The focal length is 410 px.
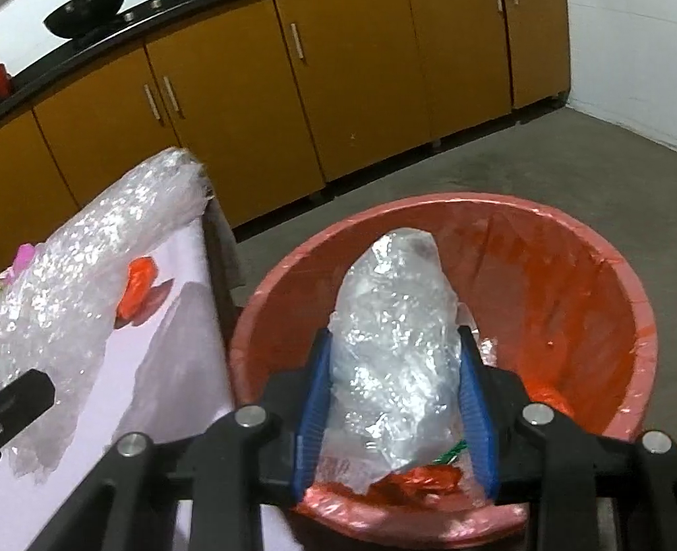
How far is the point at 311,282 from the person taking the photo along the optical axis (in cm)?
33.0

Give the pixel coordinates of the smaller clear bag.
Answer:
(397, 338)

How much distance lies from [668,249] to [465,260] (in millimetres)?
815

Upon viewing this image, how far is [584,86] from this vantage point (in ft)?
4.293

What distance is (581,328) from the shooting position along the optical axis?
0.908ft

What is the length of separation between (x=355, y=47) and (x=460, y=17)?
0.386m

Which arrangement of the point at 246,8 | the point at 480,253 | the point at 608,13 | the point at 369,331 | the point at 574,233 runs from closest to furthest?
the point at 369,331 < the point at 574,233 < the point at 480,253 < the point at 246,8 < the point at 608,13

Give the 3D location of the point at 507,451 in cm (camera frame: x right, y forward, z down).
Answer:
(3.0, 6.6, 3.4)

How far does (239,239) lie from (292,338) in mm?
1049

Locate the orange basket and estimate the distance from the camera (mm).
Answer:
(628, 286), 211 mm

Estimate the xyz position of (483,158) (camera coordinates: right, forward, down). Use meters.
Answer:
(0.499, 1.299, -0.404)

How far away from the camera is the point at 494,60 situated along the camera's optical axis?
3.974 ft

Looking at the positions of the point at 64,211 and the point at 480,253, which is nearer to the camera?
the point at 480,253

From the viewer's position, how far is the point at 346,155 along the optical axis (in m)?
1.260

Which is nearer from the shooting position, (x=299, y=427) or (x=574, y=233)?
(x=299, y=427)

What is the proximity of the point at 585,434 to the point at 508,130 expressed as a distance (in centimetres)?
159.1

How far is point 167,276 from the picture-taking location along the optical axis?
0.347 m

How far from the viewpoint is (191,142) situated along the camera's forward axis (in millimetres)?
1064

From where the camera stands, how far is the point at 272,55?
1001mm
